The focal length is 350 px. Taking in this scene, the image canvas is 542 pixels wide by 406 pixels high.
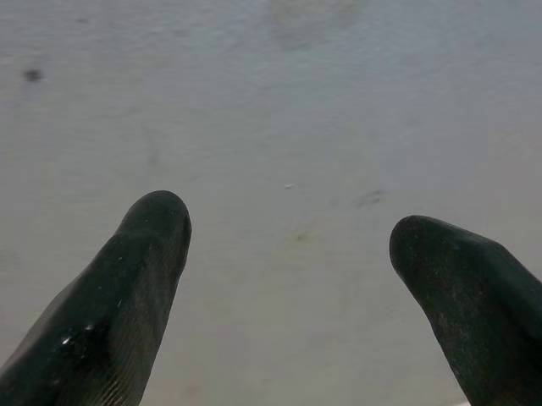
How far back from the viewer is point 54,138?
0.216m

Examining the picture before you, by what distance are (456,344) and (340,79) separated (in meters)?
0.203

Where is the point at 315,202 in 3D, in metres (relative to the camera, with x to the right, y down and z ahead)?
(0.037, 0.000, 0.297)

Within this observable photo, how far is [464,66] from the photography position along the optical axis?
260mm

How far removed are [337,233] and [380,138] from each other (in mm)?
97

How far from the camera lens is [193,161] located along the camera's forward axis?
0.810ft

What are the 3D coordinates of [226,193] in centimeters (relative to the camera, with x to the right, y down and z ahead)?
(-3.5, -0.7, 26.8)

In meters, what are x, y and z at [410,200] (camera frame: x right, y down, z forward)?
(0.131, -0.002, 0.324)

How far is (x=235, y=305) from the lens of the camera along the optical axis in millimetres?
341

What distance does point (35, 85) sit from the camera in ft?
0.652

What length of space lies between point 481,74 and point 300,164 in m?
0.159

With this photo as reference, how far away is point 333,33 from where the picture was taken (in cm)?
22.3

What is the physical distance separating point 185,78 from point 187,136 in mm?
39

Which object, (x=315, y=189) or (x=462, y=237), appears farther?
(x=315, y=189)

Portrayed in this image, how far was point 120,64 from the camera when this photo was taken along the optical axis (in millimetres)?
202

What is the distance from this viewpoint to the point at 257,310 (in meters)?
0.354

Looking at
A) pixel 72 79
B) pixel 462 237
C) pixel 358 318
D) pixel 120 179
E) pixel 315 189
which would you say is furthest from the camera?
pixel 358 318

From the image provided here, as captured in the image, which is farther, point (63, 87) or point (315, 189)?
point (315, 189)

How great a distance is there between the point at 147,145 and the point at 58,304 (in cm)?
18.7

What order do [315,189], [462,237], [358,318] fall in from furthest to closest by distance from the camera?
[358,318] > [315,189] > [462,237]

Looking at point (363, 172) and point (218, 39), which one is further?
point (363, 172)

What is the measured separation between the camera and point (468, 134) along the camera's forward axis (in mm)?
298

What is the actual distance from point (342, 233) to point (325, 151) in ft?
0.297
